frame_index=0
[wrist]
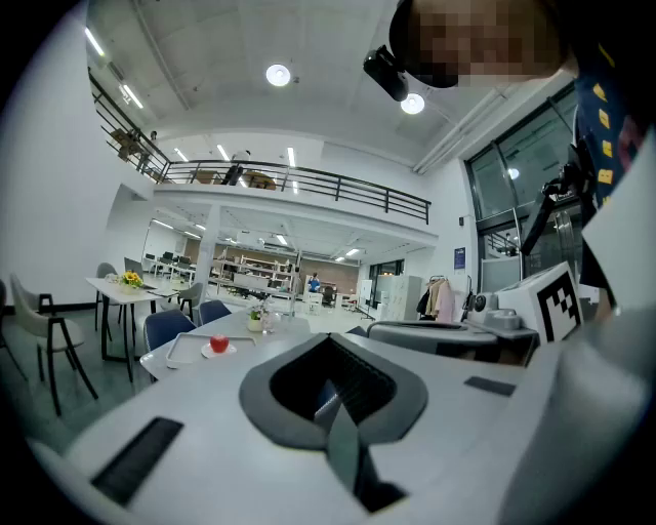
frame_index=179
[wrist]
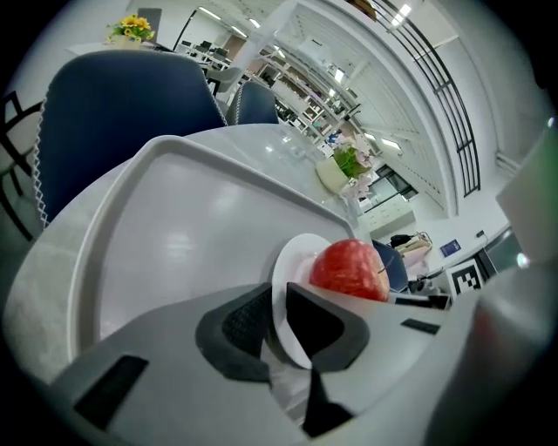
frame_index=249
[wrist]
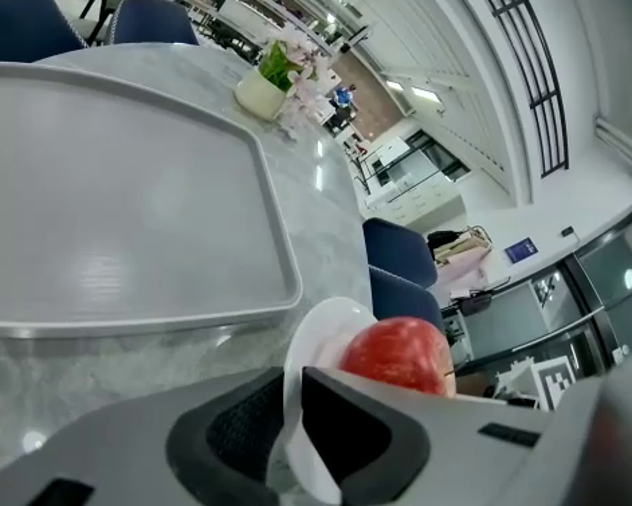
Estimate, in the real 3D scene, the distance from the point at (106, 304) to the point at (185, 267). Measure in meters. 0.06 metres
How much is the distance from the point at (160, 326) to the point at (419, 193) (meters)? 4.66 metres
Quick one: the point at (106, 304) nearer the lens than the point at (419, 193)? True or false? True
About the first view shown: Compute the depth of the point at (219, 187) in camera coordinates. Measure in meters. 2.87 metres
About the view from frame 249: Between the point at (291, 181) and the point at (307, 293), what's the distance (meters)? 0.21 metres
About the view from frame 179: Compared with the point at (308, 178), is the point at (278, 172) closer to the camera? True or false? True
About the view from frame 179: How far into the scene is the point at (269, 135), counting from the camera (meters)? 0.35 metres
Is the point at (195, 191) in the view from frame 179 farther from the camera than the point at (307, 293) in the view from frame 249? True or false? False
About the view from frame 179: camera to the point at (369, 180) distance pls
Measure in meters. 0.38 metres
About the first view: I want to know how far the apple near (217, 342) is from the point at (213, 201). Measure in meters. 3.61 metres
